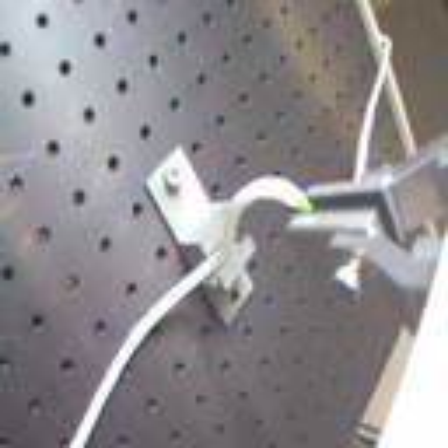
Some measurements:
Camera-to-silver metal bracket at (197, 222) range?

Around 22.0 centimeters

